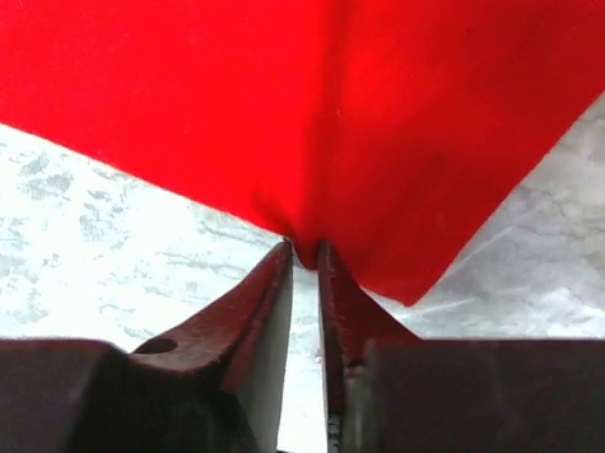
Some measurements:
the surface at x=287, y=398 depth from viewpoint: 20.3 centimetres
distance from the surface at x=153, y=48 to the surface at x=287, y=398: 14.4 centimetres
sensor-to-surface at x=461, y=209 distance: 13.7 centimetres
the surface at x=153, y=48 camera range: 11.5 centimetres
